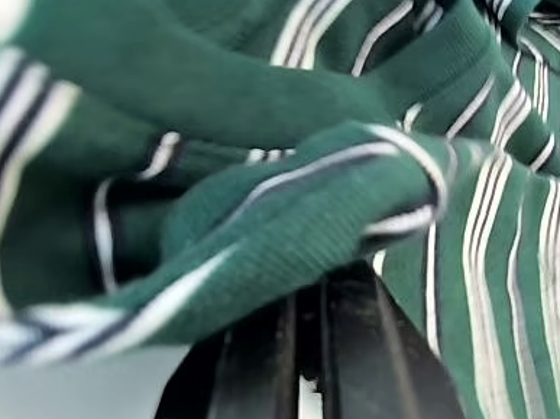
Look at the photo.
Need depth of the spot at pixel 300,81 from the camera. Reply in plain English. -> The camera is 11 cm from the spot at pixel 300,81.
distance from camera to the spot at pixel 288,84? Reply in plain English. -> Its depth is about 10 cm.
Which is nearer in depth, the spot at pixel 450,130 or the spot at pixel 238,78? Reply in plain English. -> The spot at pixel 238,78, by the look of it.
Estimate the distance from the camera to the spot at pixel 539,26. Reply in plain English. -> Maybe 21 cm.
